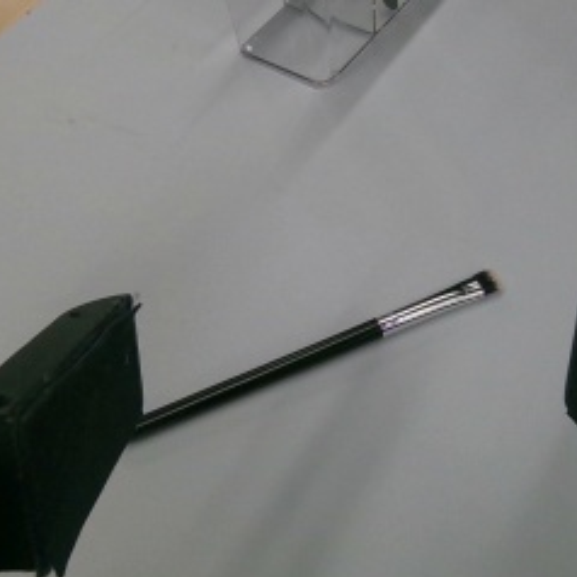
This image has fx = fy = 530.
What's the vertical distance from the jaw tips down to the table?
7.5 centimeters
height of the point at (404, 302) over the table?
0.0 centimeters
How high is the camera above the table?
18.0 centimeters
